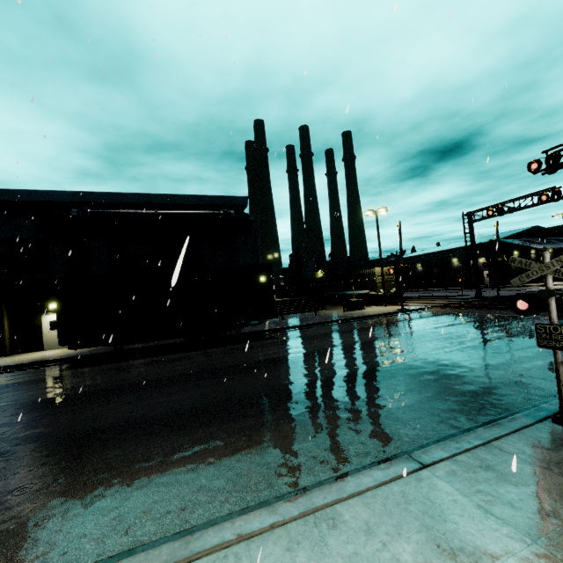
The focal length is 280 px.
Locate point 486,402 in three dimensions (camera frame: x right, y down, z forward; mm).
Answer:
(4501, 2662, 6195)

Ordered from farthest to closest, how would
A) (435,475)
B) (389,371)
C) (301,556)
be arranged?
(389,371)
(435,475)
(301,556)

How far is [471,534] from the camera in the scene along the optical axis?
281 centimetres

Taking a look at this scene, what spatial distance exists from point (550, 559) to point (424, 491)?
1137 millimetres

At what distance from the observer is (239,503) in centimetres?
387

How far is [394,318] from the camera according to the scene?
21.0 m

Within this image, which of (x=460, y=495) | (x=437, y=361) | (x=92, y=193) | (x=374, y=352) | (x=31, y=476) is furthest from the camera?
(x=92, y=193)

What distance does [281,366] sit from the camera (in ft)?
35.0

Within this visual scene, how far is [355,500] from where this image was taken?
3.39 m

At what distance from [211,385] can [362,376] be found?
482cm

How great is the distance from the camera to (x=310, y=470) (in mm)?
4438

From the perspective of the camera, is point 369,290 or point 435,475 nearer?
point 435,475

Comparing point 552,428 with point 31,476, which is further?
point 31,476

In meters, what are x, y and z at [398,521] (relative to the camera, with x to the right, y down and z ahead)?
(1.27, 2.59, 3.04)

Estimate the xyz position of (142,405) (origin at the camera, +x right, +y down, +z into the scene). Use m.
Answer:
(-3.94, 3.49, 7.95)

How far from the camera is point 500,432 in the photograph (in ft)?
14.7

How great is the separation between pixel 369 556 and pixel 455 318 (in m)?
19.3

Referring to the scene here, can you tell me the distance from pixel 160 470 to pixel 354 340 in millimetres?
11033

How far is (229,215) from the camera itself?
2203 cm

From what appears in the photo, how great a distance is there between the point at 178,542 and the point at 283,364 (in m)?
8.00

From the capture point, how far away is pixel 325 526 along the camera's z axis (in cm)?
306

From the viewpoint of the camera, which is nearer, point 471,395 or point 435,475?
point 435,475

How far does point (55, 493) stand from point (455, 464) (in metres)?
6.04
